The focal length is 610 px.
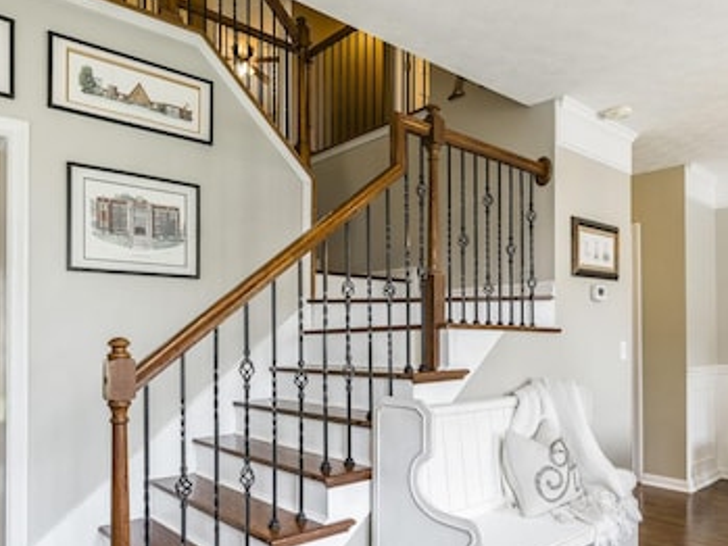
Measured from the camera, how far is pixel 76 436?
255cm

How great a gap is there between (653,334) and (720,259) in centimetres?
97

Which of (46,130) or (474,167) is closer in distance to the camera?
(46,130)

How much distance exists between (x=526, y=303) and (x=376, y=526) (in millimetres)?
1651

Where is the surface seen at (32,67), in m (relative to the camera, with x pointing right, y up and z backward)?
(-1.37, 0.83, -2.58)

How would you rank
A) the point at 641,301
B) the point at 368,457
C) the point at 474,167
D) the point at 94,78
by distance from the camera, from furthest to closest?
the point at 641,301
the point at 474,167
the point at 94,78
the point at 368,457

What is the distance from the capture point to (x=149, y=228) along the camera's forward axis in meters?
2.85

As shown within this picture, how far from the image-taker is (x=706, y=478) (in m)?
4.70

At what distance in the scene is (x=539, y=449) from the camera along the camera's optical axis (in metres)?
2.59

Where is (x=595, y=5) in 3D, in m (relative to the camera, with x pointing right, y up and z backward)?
(0.91, 1.04, -2.54)

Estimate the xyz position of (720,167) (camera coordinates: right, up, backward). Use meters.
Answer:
(2.76, 0.79, -4.90)

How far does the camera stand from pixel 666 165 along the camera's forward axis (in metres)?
4.79

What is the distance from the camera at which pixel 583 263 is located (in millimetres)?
3526

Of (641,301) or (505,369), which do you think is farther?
(641,301)

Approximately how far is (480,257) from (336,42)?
83.4 inches

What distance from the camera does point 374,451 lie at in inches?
87.6

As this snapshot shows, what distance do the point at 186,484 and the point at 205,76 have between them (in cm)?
213

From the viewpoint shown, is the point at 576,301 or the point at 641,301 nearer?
the point at 576,301

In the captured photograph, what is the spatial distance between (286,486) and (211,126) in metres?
1.84

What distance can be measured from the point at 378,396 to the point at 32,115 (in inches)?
72.3

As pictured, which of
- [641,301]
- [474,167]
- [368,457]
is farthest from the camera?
[641,301]

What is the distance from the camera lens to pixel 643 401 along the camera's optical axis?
479cm

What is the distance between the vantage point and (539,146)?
3513 millimetres
